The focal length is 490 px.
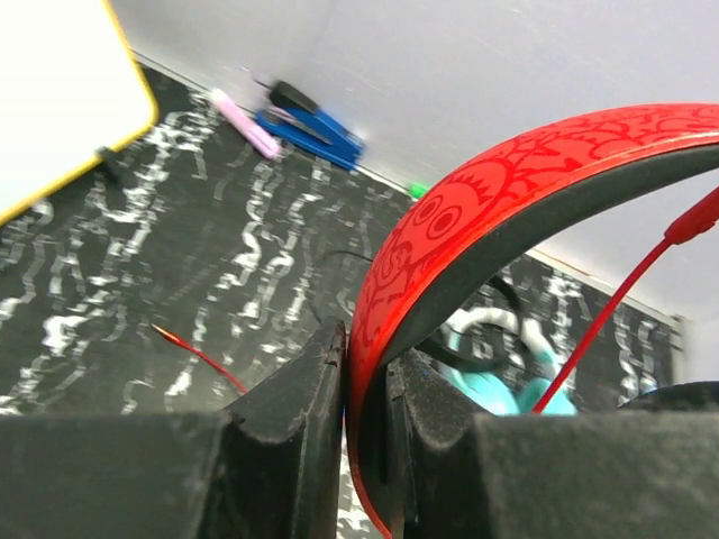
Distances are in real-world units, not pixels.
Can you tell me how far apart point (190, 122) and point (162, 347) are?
0.289 metres

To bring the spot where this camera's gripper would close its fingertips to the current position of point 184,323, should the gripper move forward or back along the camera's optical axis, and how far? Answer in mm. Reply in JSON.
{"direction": "forward", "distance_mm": 375}

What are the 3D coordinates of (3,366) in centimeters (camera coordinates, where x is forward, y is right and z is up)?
(44.8, -32.7, -9.0)

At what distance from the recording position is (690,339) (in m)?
0.838

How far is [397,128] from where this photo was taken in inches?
25.22

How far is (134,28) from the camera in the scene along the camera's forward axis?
1.994ft

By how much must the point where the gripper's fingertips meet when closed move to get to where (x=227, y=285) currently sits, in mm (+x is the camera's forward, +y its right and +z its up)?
(408, -151, 0)

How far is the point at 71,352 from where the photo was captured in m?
0.474

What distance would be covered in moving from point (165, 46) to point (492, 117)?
0.420 meters

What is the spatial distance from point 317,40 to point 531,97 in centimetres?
25.4

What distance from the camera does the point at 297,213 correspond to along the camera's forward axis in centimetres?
62.8

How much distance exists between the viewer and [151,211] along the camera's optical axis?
55.5 cm

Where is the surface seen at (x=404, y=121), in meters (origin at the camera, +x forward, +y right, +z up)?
(0.629, 0.059, 0.191)

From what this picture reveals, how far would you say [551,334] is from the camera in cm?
71.8

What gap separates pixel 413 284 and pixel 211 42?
60.2 cm

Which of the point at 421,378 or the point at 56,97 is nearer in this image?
the point at 421,378

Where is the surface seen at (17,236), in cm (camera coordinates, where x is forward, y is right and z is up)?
(49.3, -34.5, 3.3)

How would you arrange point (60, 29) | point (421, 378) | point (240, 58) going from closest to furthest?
point (421, 378)
point (60, 29)
point (240, 58)

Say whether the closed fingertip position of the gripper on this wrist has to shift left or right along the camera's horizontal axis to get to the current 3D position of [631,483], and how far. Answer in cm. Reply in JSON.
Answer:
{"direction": "right", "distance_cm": 1.6}

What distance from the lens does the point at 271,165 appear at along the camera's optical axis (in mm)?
640

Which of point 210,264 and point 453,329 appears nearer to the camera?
point 210,264

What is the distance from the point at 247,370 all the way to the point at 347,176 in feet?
0.989

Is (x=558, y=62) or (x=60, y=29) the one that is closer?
(x=60, y=29)

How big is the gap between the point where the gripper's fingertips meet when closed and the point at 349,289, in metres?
0.468

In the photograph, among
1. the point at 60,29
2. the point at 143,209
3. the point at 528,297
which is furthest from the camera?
the point at 528,297

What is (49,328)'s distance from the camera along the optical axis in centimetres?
47.4

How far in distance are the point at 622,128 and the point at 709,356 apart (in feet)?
2.947
